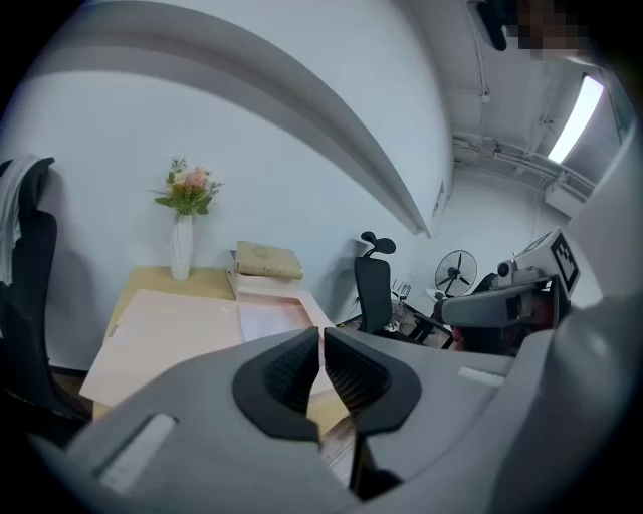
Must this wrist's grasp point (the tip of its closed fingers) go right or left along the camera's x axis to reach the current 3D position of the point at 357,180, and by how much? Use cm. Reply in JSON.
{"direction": "right", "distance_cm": 20.2}

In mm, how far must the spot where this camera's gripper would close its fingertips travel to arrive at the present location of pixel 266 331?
335

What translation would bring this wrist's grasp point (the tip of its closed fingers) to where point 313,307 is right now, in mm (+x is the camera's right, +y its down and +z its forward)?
(-34, 110, 338)

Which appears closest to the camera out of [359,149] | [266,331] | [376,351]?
[376,351]

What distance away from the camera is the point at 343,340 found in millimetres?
83

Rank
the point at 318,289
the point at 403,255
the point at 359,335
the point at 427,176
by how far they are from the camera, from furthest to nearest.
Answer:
the point at 403,255 → the point at 427,176 → the point at 318,289 → the point at 359,335

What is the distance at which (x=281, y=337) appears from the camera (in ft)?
0.286

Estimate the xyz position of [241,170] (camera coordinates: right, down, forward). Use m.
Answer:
(-0.286, -0.300, 0.457)

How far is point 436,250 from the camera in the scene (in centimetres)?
236.9

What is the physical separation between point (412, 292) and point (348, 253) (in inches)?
84.71

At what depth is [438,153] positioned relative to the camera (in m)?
1.288

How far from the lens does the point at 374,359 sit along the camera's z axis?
2.38 inches

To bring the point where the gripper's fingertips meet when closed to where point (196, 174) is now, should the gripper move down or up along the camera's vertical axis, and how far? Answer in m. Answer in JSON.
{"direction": "up", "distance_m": 0.254}

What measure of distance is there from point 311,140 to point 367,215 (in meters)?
0.663

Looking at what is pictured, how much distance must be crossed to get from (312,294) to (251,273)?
64.4 centimetres

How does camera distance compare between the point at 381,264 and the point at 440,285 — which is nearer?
the point at 381,264

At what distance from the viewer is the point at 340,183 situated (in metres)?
0.777

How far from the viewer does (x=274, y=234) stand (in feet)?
2.145

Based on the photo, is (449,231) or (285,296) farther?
(449,231)

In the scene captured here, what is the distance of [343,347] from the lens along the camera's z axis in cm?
7.9

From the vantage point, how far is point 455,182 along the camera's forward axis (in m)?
2.239

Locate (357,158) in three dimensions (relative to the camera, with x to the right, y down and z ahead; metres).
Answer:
(0.200, -0.561, 0.778)

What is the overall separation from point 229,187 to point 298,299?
454 millimetres

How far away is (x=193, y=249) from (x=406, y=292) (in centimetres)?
247.8

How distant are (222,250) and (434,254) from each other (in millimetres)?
3050

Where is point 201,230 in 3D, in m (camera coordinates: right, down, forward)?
(-0.426, -0.086, 0.446)
